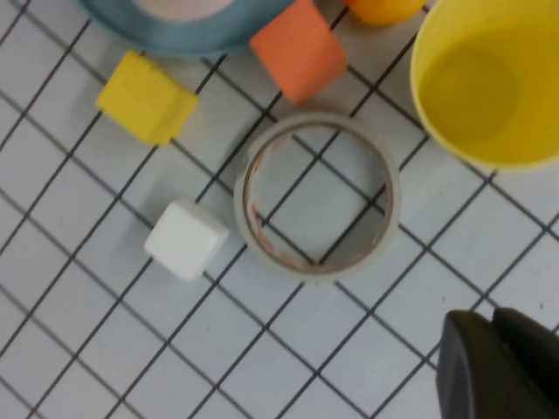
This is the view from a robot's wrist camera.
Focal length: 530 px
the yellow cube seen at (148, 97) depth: 11.5 in
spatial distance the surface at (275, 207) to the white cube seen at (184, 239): 2.2 in
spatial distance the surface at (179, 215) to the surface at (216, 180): 1.3 in
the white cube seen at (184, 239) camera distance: 11.8 in
